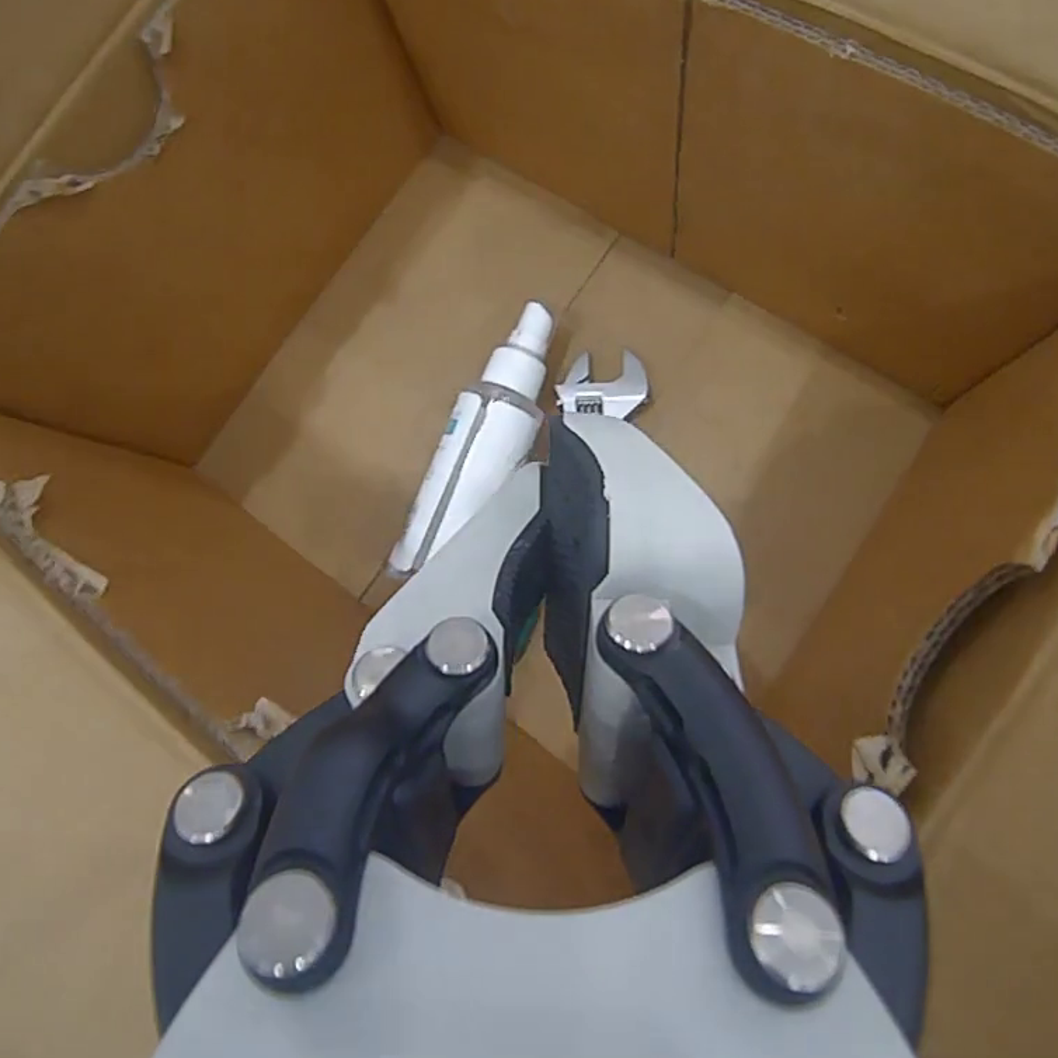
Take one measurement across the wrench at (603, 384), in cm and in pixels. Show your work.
True size ≈ 4.2 cm
Opposite edges: (557, 384), (648, 384)
Size in the image = 648 - 557 = 91 px
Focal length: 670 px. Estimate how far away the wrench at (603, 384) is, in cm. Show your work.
Depth = focal length * true size / size in the image = 670 * 4.2 / 91 = 30.9 cm
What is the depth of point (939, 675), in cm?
15.8
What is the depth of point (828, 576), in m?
0.288
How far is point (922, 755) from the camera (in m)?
0.145
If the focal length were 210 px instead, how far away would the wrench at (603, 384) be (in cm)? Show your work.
Depth = focal length * true size / size in the image = 210 * 4.2 / 91 = 9.7 cm
